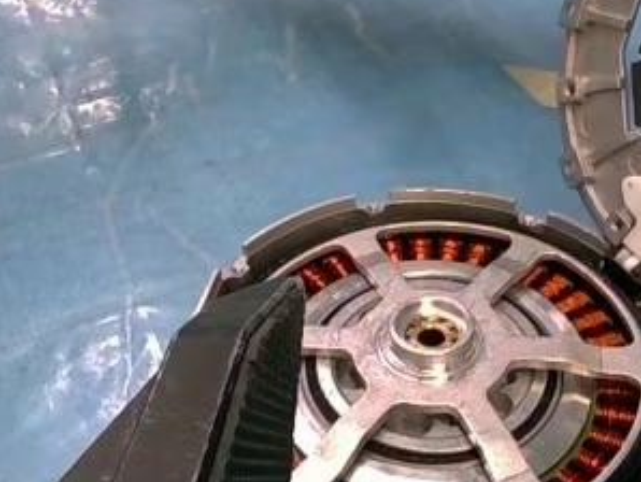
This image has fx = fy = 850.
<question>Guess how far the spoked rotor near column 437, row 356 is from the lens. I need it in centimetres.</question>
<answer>15.0 centimetres</answer>
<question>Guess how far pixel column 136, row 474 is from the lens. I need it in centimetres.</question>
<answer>6.8 centimetres</answer>
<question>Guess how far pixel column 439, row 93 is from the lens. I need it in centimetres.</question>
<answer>29.3 centimetres</answer>
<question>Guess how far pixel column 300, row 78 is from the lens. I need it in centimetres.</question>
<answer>30.2 centimetres</answer>
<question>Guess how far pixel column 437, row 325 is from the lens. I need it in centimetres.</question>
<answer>15.9 centimetres</answer>
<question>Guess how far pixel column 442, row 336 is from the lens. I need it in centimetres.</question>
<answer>15.9 centimetres</answer>
